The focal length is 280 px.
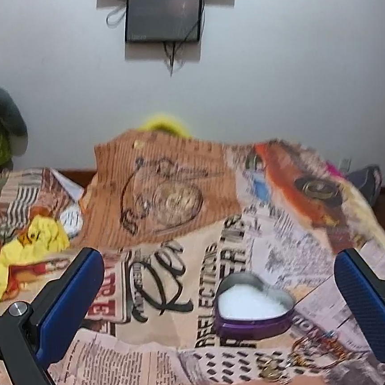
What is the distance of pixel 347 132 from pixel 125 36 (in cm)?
149.2

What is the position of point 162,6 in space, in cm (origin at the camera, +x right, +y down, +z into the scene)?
(-17.9, -95.1, 117.5)

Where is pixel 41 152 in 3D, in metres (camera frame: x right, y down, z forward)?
(-0.997, -0.244, 1.589)

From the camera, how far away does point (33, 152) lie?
1.588m

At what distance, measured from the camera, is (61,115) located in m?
1.489

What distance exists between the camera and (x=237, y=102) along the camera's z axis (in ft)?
4.914

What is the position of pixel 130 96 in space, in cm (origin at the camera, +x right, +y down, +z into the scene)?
(-35.7, -53.6, 146.5)

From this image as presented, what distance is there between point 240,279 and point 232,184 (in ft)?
1.260

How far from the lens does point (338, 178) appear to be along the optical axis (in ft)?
2.623

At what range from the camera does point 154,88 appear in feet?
4.762

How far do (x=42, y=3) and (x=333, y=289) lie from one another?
1.863 m

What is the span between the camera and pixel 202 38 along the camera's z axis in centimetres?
132.5

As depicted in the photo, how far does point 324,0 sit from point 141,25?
3.549 feet

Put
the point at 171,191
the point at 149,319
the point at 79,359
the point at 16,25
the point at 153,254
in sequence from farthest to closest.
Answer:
the point at 16,25 > the point at 171,191 > the point at 153,254 > the point at 149,319 > the point at 79,359

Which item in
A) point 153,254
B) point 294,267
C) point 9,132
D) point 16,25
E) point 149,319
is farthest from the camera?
point 9,132

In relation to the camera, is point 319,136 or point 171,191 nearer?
point 171,191

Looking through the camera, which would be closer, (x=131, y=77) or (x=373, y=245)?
(x=373, y=245)

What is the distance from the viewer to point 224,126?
156.6 cm

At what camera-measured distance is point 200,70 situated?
1.411 meters

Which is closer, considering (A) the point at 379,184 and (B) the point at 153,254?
(B) the point at 153,254

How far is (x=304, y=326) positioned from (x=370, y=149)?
182.0 cm

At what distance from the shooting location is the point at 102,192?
72.9 cm

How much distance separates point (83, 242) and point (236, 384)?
0.525 m
